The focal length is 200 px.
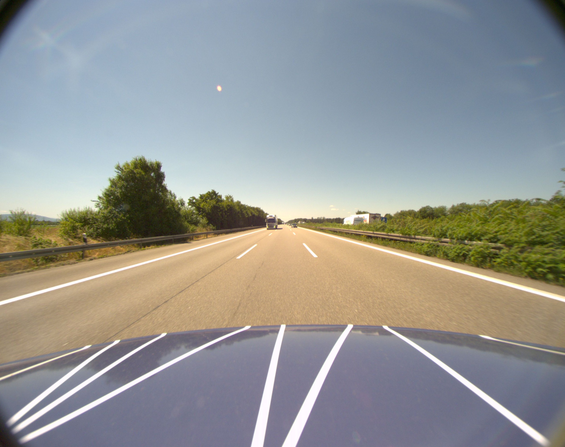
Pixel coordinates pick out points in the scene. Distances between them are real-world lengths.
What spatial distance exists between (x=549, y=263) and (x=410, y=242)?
5674 mm

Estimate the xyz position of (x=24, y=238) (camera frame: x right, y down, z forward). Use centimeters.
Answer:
(-1571, 74, 1201)

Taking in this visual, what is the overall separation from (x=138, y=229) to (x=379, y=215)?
139 feet

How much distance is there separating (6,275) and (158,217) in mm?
13114

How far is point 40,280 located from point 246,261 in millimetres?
6923

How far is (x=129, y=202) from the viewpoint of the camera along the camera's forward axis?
17106 mm

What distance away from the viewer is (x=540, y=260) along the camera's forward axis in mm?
4705

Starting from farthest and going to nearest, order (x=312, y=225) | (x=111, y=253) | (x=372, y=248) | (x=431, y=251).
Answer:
(x=312, y=225), (x=111, y=253), (x=372, y=248), (x=431, y=251)

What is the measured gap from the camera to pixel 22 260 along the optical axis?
24.9 ft

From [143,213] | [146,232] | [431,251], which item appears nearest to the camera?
[431,251]

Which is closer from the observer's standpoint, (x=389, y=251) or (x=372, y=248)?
(x=389, y=251)

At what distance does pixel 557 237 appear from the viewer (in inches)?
217

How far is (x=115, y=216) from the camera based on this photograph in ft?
51.4

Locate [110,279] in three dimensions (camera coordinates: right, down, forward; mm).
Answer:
(-5602, 1752, 6425)

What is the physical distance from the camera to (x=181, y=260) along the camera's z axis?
980 centimetres

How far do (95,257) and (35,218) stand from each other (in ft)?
14.8

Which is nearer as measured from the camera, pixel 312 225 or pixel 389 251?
pixel 389 251

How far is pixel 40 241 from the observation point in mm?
10770

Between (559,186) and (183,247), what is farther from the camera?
(183,247)

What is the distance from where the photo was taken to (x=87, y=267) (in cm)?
878

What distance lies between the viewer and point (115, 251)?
1391cm

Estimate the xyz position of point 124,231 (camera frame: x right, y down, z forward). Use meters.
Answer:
(-12.79, 0.47, 15.92)

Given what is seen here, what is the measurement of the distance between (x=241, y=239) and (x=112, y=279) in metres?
15.0
